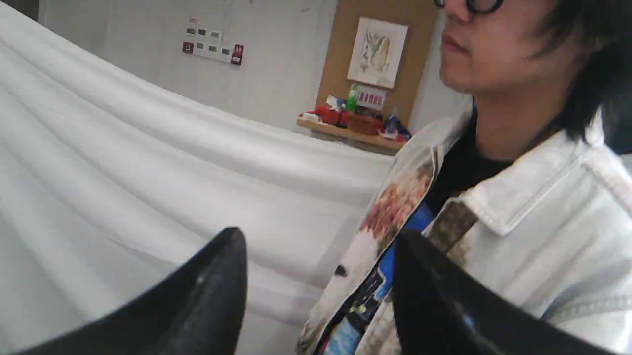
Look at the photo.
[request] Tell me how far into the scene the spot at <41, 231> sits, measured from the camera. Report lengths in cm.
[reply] Looks like 71.0 cm.
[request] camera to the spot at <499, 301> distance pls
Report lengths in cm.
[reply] Estimated at 7.9 cm.
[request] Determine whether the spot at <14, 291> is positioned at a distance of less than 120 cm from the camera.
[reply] yes
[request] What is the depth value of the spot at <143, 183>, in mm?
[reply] That's 659 mm.
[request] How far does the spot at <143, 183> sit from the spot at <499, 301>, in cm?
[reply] The distance is about 64.8 cm.
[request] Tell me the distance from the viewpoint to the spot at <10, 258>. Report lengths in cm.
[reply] I'd say 73.2 cm.
